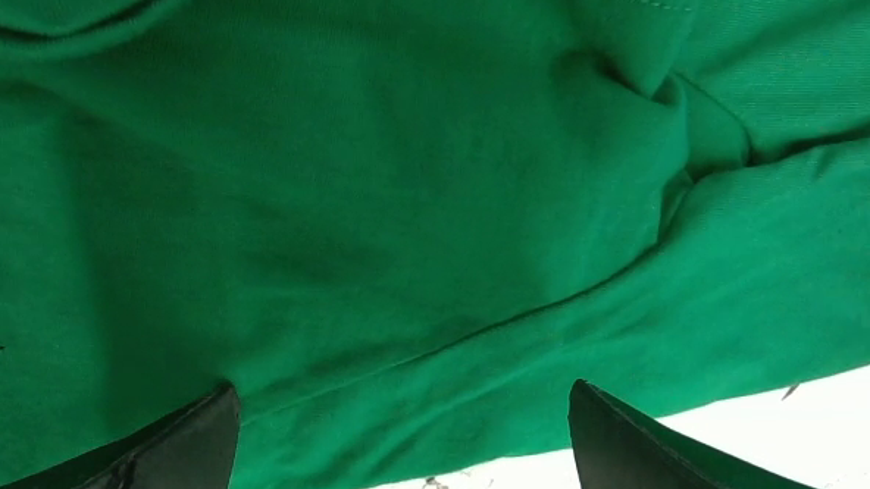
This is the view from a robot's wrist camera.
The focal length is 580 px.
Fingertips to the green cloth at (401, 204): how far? Approximately 5.0 centimeters.
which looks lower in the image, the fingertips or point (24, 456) Point (24, 456).
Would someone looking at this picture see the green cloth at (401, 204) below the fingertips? No.
